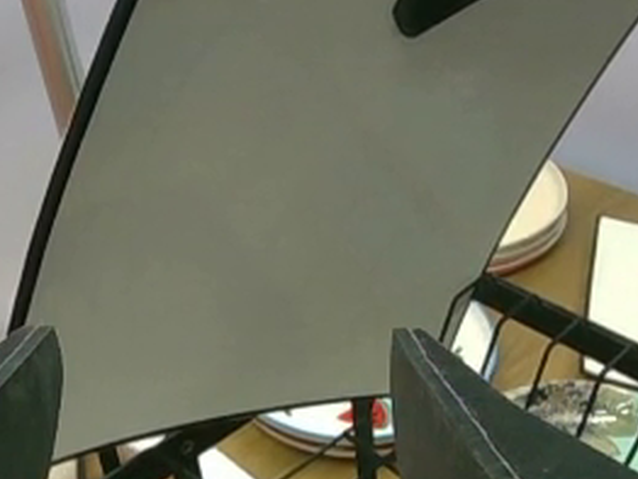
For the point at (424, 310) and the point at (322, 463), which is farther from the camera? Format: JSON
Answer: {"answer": "point at (322, 463)"}
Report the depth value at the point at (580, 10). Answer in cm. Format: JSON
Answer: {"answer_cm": 33.3}
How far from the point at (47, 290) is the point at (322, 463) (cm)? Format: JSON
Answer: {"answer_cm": 43.6}
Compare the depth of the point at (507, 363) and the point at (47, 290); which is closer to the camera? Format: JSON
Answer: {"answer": "point at (47, 290)"}
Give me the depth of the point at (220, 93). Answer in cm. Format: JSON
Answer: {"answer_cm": 26.2}
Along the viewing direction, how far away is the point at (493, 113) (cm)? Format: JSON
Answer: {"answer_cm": 34.7}
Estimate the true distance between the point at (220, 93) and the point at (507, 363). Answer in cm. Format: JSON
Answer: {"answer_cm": 52.1}
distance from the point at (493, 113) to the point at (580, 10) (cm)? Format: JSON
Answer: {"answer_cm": 4.5}
